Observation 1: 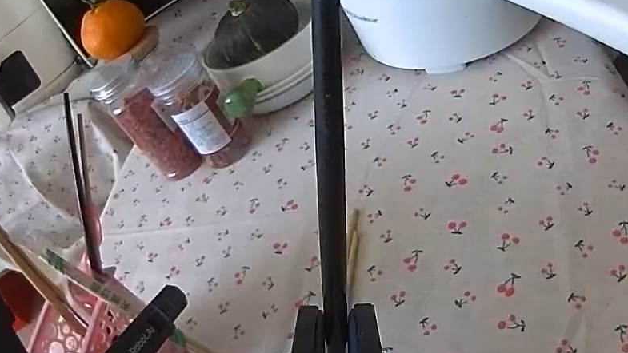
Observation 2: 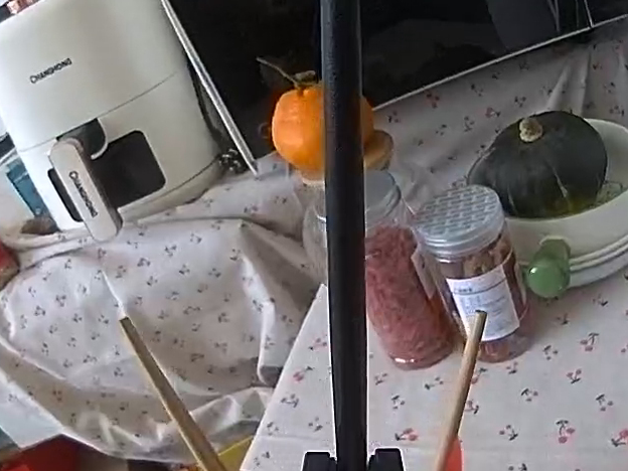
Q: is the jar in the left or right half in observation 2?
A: right
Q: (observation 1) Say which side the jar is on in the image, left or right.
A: left
